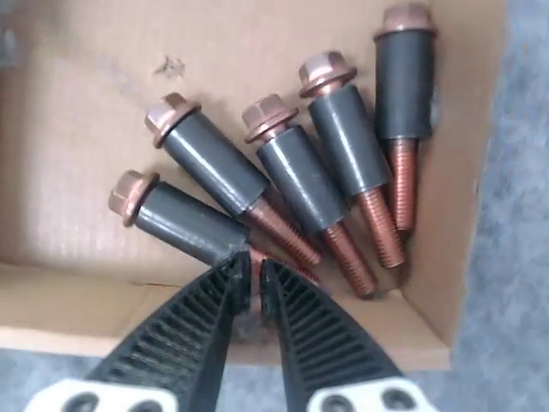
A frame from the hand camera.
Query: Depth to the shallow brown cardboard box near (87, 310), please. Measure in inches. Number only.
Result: 5.2
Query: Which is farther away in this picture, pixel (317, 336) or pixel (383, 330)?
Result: pixel (383, 330)
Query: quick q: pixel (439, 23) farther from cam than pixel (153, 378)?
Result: Yep.
